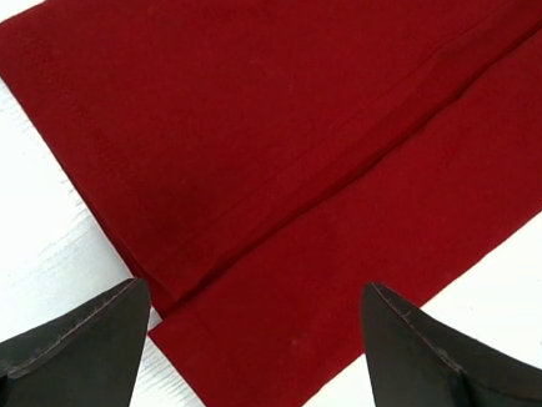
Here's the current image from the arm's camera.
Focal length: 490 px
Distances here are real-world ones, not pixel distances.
1. How far would I have to move to get from the spot at pixel (260, 240) to the spot at pixel (271, 323) in a straight line? Round it.
5cm.
2. Give me the range from the camera to the spot at pixel (53, 90). Round it.
24cm.
3. Is it the case that the spot at pixel (411, 361) lies farther from the camera than the spot at pixel (260, 240)?
No.
4. Which of the spot at pixel (81, 200) and the spot at pixel (493, 247) is at the greater distance from the camera?
The spot at pixel (493, 247).
5. What's the distance from my viewpoint to the spot at pixel (271, 323)? Round it.
27cm.
6. Any idea how far the spot at pixel (53, 90) is from the spot at pixel (493, 247)? Round it.
27cm.
7. In this picture, how far from the camera is the spot at pixel (292, 141)? Round it.
27cm.
